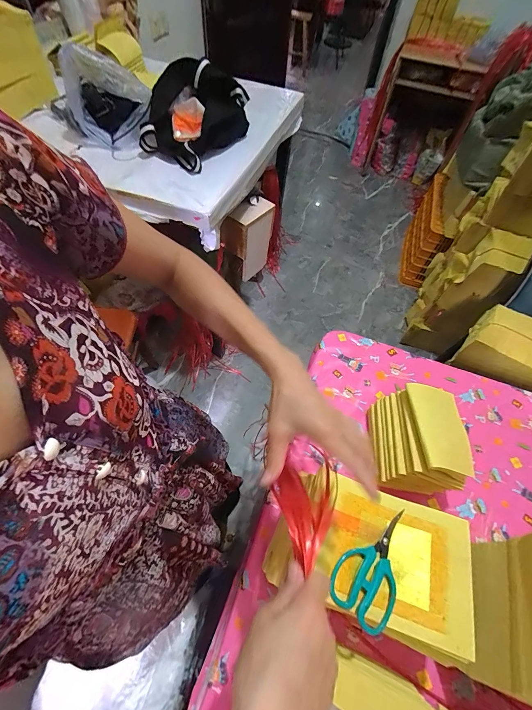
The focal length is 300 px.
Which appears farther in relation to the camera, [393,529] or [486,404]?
[486,404]

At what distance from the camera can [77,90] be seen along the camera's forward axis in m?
0.97

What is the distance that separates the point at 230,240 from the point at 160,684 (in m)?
1.28

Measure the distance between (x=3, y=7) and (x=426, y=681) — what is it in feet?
6.63

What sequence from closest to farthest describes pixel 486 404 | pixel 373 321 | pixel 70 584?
pixel 70 584, pixel 486 404, pixel 373 321

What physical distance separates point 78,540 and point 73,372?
113mm

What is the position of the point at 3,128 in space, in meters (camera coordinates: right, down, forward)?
(-0.166, -0.143, 0.192)

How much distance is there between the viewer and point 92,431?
21.0 centimetres

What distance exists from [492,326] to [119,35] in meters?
1.74

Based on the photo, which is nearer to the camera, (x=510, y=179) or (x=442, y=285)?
(x=510, y=179)

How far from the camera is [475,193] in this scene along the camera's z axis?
1331 millimetres

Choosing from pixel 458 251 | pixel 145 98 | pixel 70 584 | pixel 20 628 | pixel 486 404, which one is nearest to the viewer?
pixel 20 628

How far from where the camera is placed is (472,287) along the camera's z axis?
1.25m

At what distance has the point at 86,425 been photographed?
20.6 cm

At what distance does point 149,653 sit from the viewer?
1.951ft

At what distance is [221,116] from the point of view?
103.2 cm

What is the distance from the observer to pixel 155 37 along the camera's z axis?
1.69m

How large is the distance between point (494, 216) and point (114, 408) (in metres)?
1.50

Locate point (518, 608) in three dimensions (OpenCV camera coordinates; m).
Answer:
(0.309, 0.310, 0.374)

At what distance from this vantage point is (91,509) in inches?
8.57

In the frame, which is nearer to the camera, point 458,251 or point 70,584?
point 70,584

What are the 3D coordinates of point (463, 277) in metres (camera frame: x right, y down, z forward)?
(0.816, -0.321, 1.258)

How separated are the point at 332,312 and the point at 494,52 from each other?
1.47 m
